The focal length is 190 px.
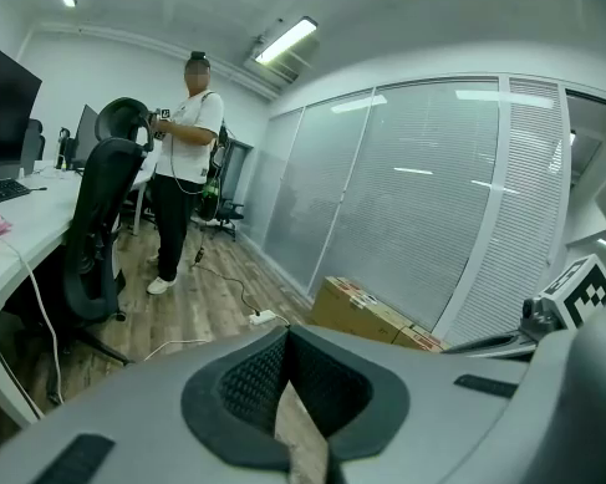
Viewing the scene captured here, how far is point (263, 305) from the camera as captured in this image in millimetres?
1599

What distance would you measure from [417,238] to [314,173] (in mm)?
1338

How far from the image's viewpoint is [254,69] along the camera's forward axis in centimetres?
248.4

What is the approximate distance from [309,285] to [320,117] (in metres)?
2.048

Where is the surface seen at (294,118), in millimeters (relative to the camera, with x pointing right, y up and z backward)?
(-100, 1879, -2557)

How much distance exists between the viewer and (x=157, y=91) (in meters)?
1.892

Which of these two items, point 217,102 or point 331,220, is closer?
point 217,102

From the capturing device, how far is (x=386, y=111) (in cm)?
148.0

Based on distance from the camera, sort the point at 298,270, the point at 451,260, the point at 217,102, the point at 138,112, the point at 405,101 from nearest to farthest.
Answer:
the point at 138,112 → the point at 217,102 → the point at 451,260 → the point at 405,101 → the point at 298,270

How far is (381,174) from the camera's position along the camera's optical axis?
1514mm

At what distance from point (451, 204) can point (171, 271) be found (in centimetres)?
208.6

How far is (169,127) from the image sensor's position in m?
0.825

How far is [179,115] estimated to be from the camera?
3.118 ft

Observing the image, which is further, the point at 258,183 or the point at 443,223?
the point at 258,183

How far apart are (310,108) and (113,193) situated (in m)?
2.616

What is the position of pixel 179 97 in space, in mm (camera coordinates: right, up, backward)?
(-1895, 2308, -2145)

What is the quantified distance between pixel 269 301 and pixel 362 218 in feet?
3.705

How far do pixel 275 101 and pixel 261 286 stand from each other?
335.4 centimetres

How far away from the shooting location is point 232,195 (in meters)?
3.785

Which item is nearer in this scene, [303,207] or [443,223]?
[443,223]

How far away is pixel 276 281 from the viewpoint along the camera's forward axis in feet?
7.014

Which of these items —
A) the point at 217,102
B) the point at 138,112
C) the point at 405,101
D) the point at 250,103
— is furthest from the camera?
the point at 250,103

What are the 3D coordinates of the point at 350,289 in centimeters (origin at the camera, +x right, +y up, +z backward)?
(36.8, -36.5, -143.0)
